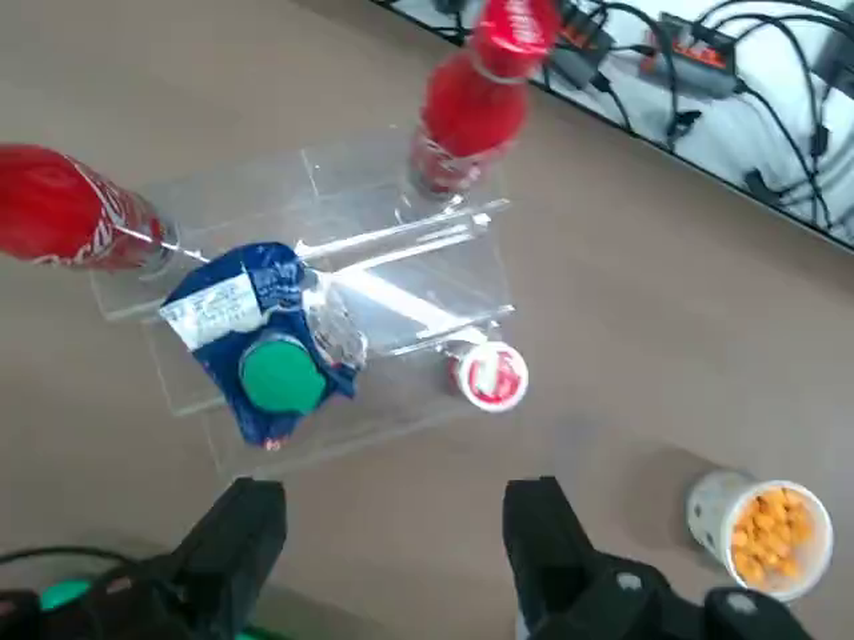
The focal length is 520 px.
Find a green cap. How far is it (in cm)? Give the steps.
Pixel: (283, 380)
Edge pixels: (239, 372), (324, 379)
Apparent span = √((324 - 239)² + (379 - 372)²) = 85 px
Real span ≈ 3.6 cm
Depth = focal length × real span / apparent span = 520 × 3.6 / 85 = 22.0 cm
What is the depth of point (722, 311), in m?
0.563
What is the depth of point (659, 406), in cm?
55.7
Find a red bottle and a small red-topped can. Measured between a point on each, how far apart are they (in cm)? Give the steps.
Red bottle: at (473, 114), depth ≈ 23.3 cm
Small red-topped can: at (490, 372), depth ≈ 41.5 cm
Offset in the image plane ≈ 13.7 cm
Depth offset = 41.5 - 23.3 = 18.2 cm
Straight-line distance = √(offset in the image plane² + depth offset²) = √(13.7² + 18.2²) = 22.8 cm
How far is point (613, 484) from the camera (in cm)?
55.2
